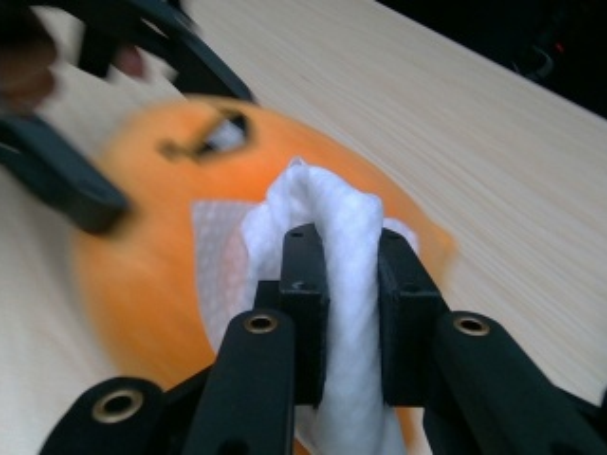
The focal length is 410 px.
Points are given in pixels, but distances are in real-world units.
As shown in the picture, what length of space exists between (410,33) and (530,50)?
4.007ft

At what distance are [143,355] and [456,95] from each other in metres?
0.407

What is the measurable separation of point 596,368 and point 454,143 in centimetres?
20.2

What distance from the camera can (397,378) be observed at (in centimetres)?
7.5

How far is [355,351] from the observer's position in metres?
0.078

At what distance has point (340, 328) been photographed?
0.079 meters

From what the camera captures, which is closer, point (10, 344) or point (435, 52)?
point (10, 344)

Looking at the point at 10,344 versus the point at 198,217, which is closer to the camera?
the point at 198,217

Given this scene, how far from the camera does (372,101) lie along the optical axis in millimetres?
383

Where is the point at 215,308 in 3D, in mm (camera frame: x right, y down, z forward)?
(-21, 20, 100)

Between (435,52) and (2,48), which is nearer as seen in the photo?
(2,48)

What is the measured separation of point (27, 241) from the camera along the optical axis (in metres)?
0.217

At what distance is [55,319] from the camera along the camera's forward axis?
18.9cm

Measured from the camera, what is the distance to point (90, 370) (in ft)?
0.577

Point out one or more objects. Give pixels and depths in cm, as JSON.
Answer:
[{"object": "white wipe", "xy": [329, 228], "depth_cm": 9.1}]

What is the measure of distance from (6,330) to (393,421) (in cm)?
18.2

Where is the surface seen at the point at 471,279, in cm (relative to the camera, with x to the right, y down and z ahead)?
(10.1, 3.1, 24.8)

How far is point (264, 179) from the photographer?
12.2cm
